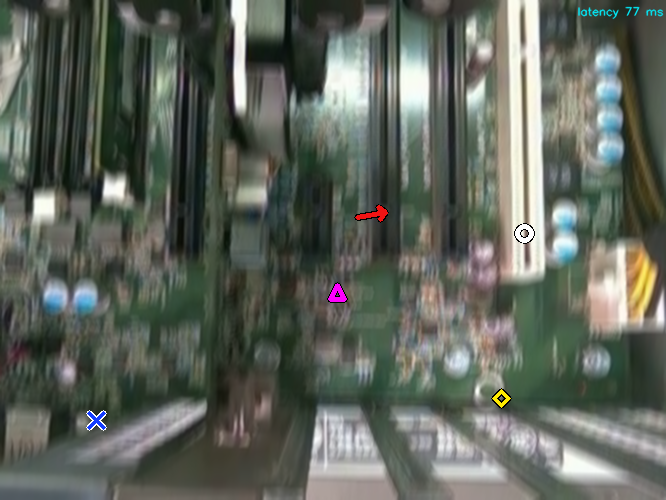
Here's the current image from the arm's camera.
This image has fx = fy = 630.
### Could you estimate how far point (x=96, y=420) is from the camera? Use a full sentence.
The image puts point (x=96, y=420) at a depth of 19 centimetres.

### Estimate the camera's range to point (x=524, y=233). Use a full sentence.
From the viewpoint of this photo, point (x=524, y=233) is 19 centimetres away.

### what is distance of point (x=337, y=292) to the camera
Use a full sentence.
Looking through the camera, point (x=337, y=292) is about 20 centimetres away.

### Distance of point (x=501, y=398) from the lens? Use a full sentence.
Point (x=501, y=398) is at a depth of 19 centimetres.

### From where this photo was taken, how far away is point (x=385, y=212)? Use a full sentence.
From the look of it, point (x=385, y=212) is 20 centimetres from the camera.

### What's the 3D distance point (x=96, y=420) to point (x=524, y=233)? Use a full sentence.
In the real scene, point (x=96, y=420) and point (x=524, y=233) are separated by 14 centimetres, point to point.

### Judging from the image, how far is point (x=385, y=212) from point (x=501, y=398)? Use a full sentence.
Taking depth into account, point (x=385, y=212) and point (x=501, y=398) are 7 centimetres apart.

